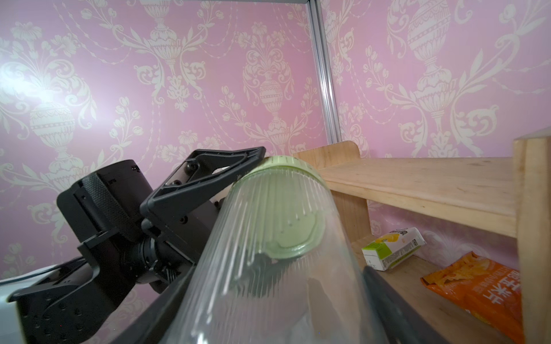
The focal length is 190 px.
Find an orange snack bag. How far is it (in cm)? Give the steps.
Position in the image: (479, 283)
Opposite edges: (470, 313), (501, 264)
Span in pixels = √((501 − 470)² + (313 − 264)²) = 58 px
Actual span ≈ 8.9 cm
Distance = focal length × actual span / span in pixels = 190 × 8.9 / 58 = 29.2 cm
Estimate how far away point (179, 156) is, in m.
0.551
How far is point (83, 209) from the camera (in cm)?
17.7
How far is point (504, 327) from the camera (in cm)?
24.7
